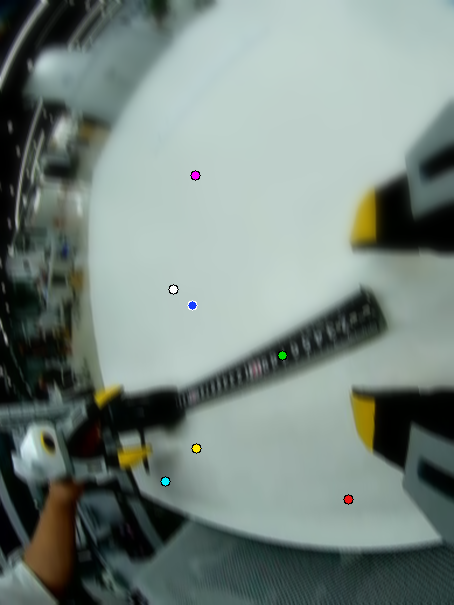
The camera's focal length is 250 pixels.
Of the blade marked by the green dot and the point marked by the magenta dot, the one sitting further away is the point marked by the magenta dot.
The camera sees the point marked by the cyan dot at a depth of 13.2 inches.
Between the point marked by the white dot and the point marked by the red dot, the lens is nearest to the point marked by the red dot.
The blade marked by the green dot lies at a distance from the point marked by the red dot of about 5.0 inches.
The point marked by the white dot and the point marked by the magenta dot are 5.4 inches apart.
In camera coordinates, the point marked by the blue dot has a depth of 10.1 inches.
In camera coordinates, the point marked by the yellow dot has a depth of 10.0 inches.
